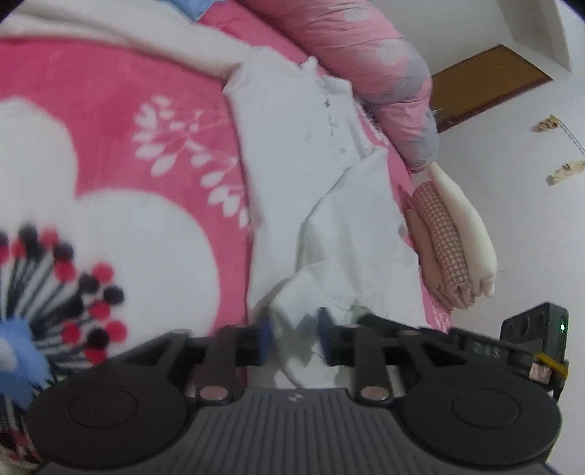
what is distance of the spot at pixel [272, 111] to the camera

It's 11 in away.

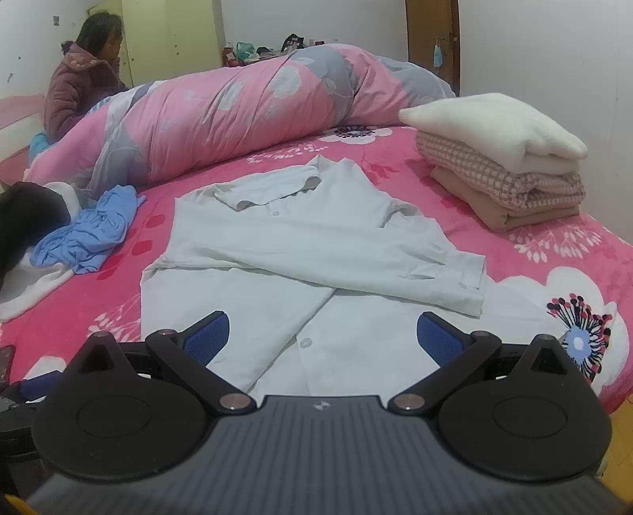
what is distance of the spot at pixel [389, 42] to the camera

It's 83 in away.

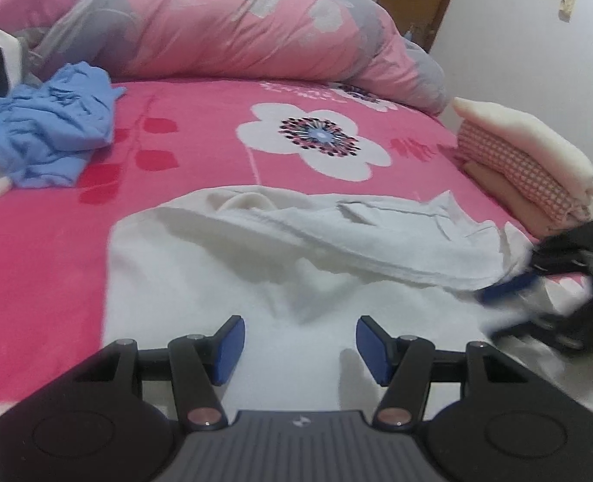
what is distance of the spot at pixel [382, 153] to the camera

It's 19 in away.

